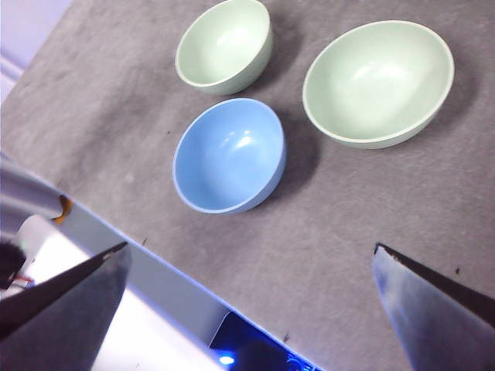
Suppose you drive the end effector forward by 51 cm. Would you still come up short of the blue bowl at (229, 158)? No.
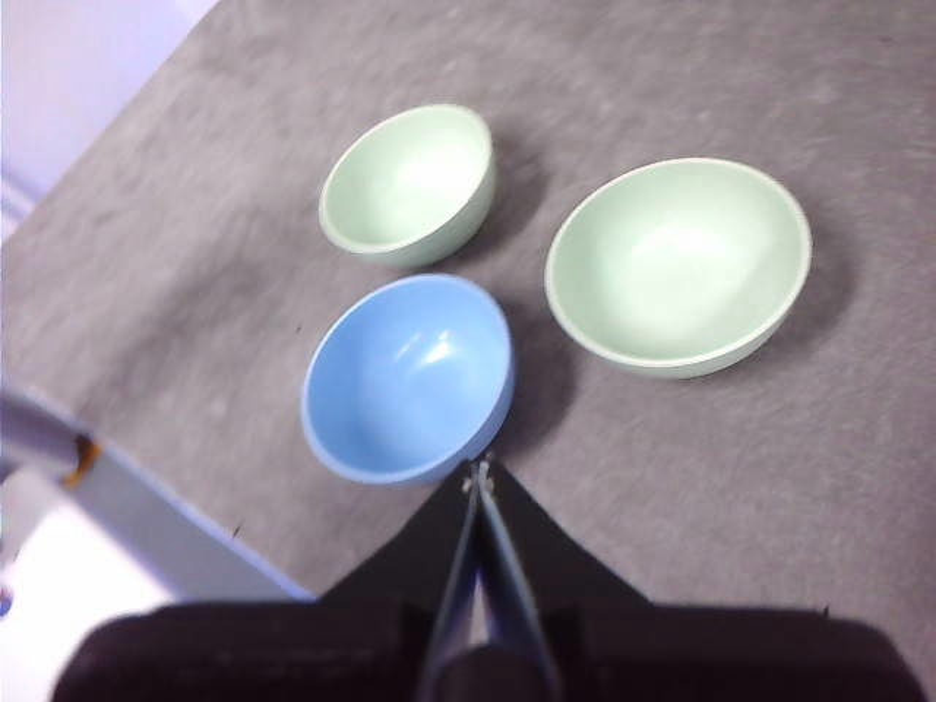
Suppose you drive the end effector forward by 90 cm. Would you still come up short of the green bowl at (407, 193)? No.
